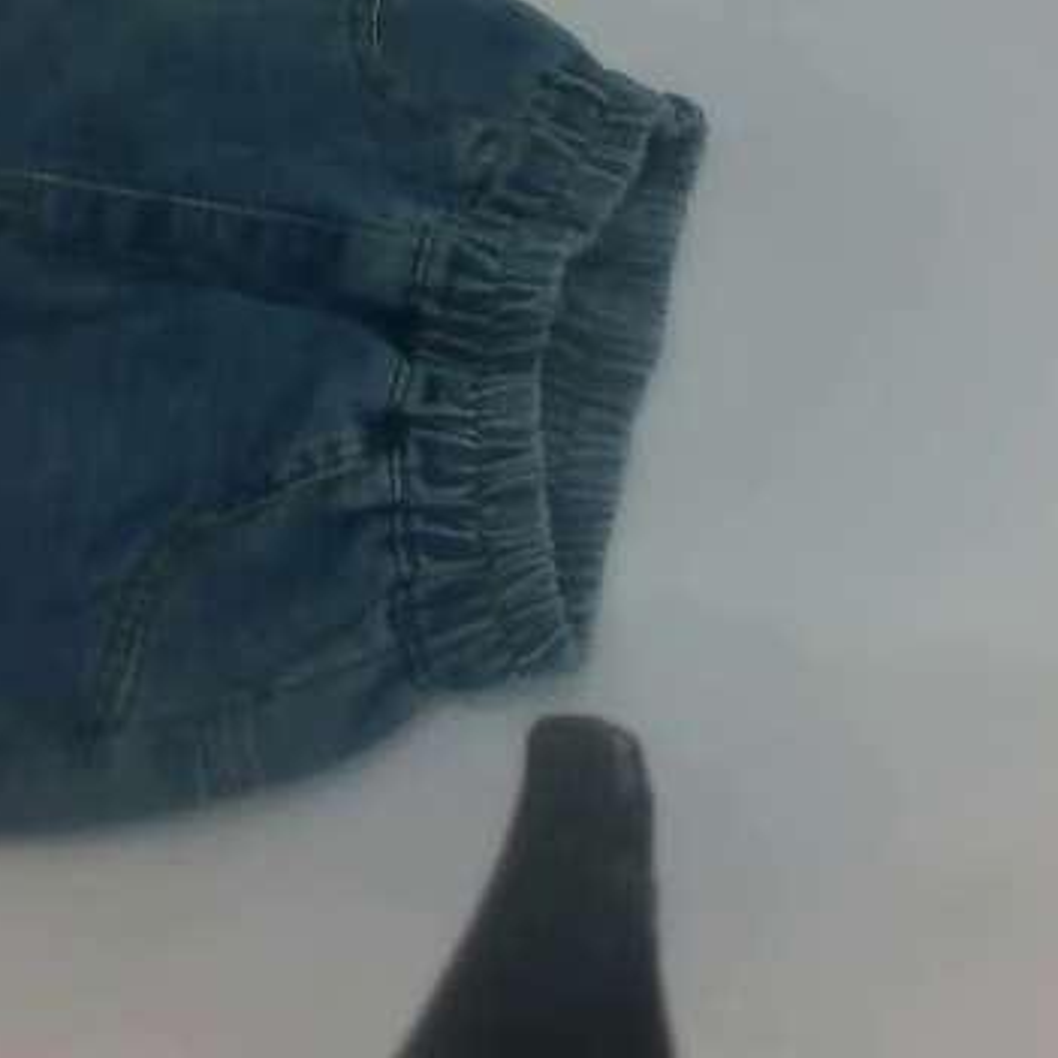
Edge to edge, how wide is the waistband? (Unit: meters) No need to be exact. 0.07m
